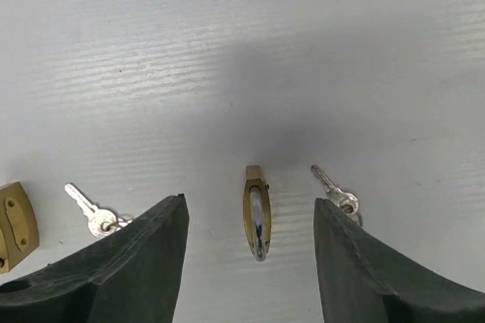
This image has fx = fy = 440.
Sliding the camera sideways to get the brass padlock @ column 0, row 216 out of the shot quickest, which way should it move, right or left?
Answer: right
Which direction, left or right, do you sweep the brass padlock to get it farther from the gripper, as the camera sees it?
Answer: left
